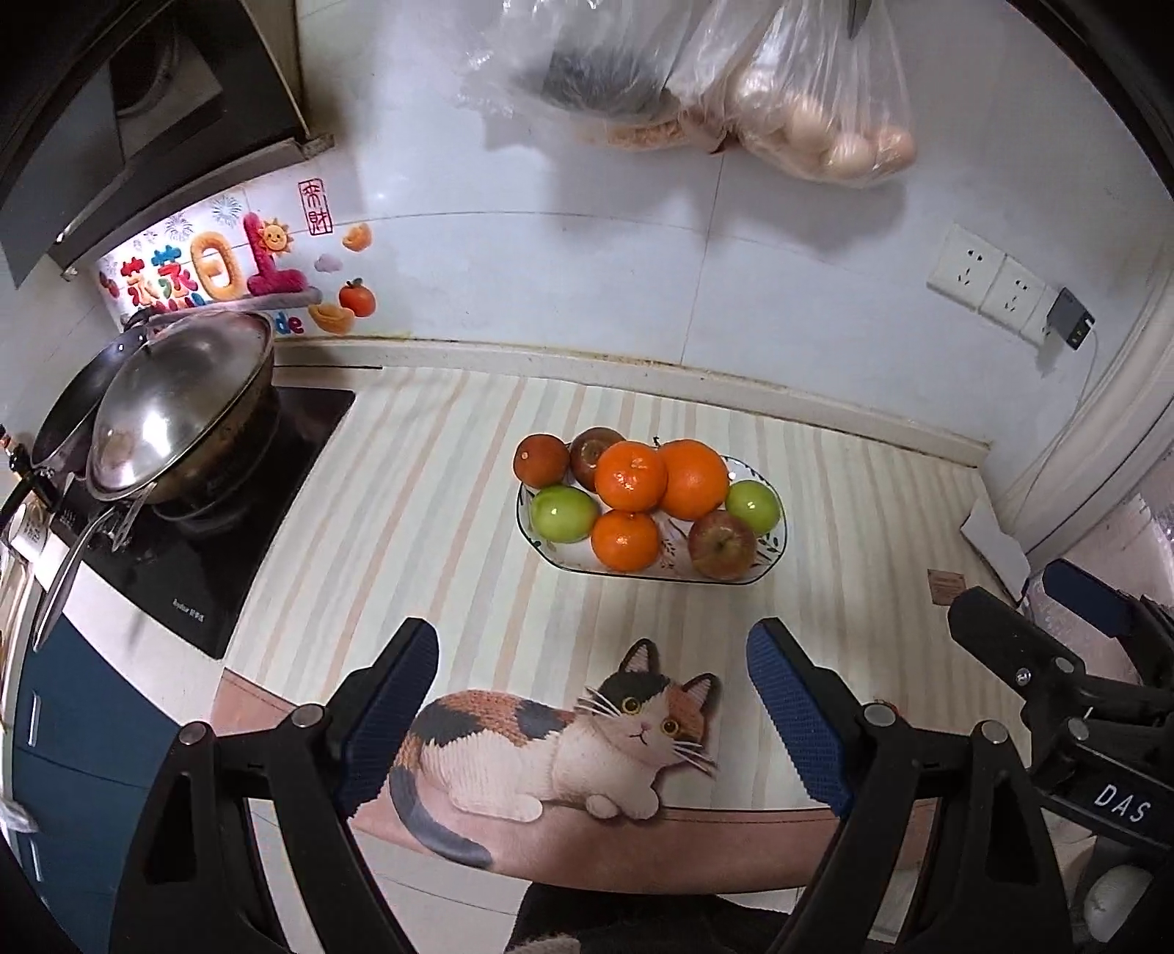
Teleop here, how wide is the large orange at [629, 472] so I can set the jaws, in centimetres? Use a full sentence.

The real width of the large orange at [629, 472] is roughly 6.4 centimetres.

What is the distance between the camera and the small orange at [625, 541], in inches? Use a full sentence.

The small orange at [625, 541] is at a depth of 15.4 inches.

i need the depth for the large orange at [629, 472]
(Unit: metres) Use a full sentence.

The large orange at [629, 472] lies at roughly 0.384 metres from the camera.

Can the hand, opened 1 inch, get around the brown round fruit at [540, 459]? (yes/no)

no

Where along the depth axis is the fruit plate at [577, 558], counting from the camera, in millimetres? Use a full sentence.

The fruit plate at [577, 558] is at a depth of 419 millimetres.

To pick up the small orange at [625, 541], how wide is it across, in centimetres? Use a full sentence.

The span of the small orange at [625, 541] from edge to edge is 6.1 centimetres.

